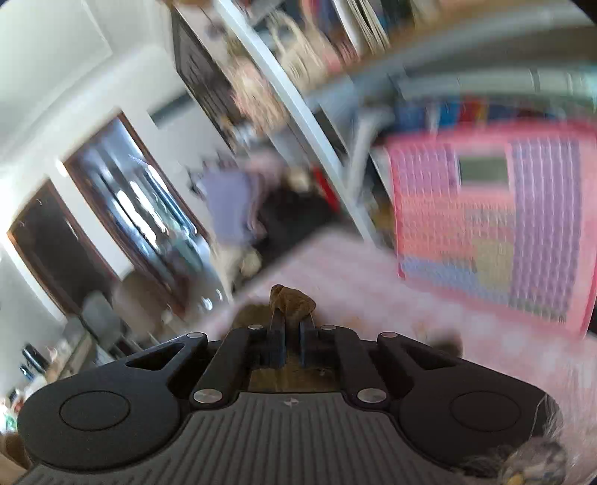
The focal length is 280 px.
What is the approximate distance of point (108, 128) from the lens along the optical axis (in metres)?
2.016

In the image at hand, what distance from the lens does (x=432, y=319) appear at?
30.5 centimetres

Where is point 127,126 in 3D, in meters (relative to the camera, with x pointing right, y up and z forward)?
(-1.506, 1.125, 2.076)

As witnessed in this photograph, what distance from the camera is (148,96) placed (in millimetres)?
2088

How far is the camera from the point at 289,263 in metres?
0.643

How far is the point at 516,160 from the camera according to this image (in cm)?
19.2

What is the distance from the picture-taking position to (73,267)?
1.944m

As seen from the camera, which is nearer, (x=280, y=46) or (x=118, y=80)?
(x=280, y=46)

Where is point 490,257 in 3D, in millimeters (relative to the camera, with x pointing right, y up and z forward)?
(220, -11, 247)

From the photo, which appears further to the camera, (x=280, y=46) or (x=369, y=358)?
(x=280, y=46)

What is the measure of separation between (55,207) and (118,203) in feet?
2.190

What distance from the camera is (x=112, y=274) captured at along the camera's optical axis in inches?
85.41

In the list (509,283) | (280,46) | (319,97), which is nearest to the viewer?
(509,283)

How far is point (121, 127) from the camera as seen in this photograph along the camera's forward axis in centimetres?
206.7

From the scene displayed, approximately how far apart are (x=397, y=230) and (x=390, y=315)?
124 millimetres

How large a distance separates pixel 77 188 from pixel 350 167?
103.35 inches

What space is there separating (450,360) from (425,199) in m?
0.300

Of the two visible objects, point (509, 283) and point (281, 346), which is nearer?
point (281, 346)

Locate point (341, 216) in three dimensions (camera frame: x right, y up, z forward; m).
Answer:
(0.131, 0.082, 0.706)

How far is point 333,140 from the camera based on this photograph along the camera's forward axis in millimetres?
494

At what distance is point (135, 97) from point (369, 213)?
258.2cm

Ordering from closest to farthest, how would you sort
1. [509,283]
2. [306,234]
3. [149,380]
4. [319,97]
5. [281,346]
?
[149,380], [281,346], [509,283], [319,97], [306,234]

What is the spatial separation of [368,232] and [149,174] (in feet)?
7.628
